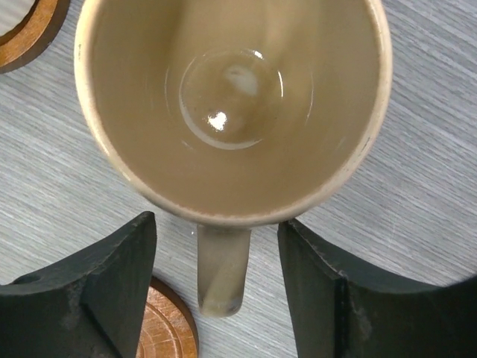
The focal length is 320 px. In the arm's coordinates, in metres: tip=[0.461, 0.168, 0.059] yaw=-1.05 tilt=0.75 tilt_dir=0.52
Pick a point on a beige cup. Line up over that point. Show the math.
Beige cup: at (234, 89)
Spot straight below the gripper: (216, 222)
Offset right in the picture ≈ 0.009 m
Offset up in the picture ≈ 0.063 m
Picture right, in the arm's axes = (cos(yaw), sin(yaw)) = (cos(-1.05), sin(-1.05)) = (0.498, -0.867)
Picture up, in the arm's axes = (-sin(yaw), cos(yaw)) = (0.867, 0.498)
Move = offset right · picture right + offset up · picture up = 0.009 · (0.498, -0.867) + 0.063 · (0.867, 0.498) = (0.059, 0.024) m
Goal = tip + move = (0.461, 0.168) + (0.059, 0.024) = (0.520, 0.192) m
Length of the move = √(0.059² + 0.024²) = 0.064 m
Lined up already (within 0.02 m)? 0.064 ≥ 0.02, so no
